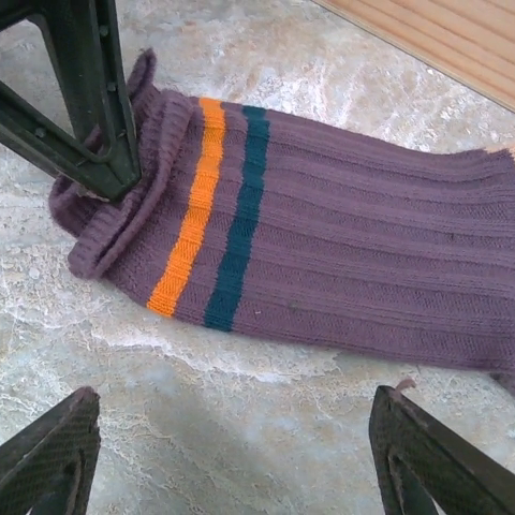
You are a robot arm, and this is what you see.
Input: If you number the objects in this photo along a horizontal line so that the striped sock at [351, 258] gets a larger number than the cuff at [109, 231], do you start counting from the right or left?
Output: Left.
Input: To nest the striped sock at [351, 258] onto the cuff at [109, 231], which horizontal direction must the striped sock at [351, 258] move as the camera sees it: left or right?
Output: Left.
